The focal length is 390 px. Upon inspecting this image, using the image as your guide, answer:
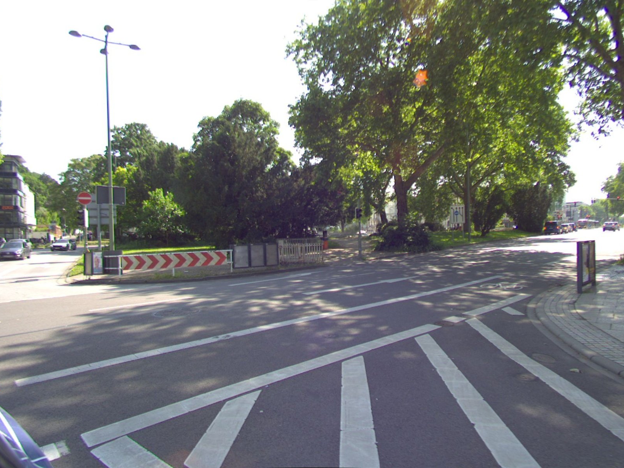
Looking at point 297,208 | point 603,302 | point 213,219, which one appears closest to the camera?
point 603,302

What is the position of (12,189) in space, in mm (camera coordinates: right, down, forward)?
(-61523, -8903, 80356)

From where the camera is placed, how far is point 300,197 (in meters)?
28.5

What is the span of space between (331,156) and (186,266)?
14.8 m

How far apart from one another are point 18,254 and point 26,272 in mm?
12517

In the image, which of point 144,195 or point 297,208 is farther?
point 144,195

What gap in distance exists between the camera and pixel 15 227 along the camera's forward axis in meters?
80.3

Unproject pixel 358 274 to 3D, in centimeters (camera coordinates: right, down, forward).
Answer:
(156, 134, 1315)

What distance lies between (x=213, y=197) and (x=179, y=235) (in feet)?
82.0

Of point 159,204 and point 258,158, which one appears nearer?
point 258,158

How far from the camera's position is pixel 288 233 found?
95.0ft

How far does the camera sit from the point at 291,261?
19947mm

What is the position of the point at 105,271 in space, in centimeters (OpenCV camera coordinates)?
(-804, 141, 1525)

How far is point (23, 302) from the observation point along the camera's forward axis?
379 inches

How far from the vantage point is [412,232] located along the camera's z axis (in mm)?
25443

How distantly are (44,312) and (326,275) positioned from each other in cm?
808

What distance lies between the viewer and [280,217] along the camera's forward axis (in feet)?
89.4

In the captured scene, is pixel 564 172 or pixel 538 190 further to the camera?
pixel 538 190

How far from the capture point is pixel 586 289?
8.81 metres

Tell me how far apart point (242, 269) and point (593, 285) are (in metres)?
11.9

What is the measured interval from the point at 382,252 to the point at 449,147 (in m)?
8.41

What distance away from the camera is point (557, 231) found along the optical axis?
180ft

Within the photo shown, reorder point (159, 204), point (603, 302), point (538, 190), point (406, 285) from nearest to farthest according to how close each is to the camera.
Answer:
point (603, 302)
point (406, 285)
point (159, 204)
point (538, 190)
